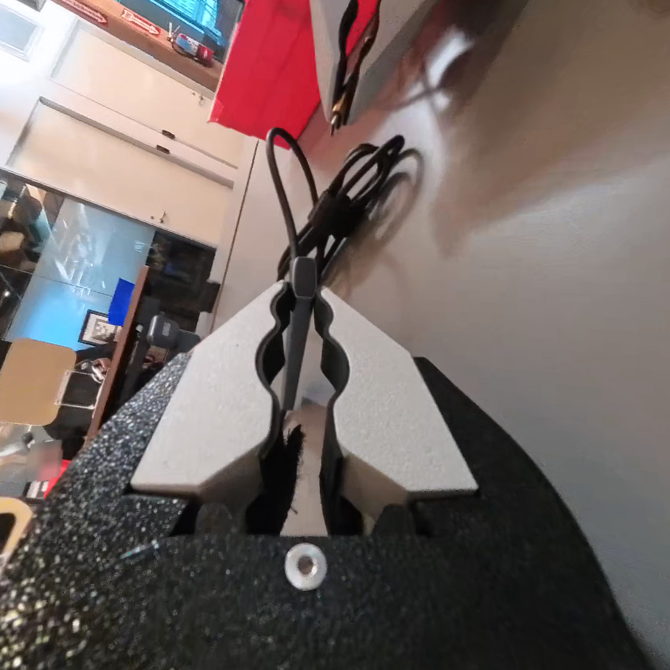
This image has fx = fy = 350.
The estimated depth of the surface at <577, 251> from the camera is 0.113 metres.
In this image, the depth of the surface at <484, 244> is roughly 0.143 metres.
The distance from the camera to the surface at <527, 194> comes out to 0.133 metres.
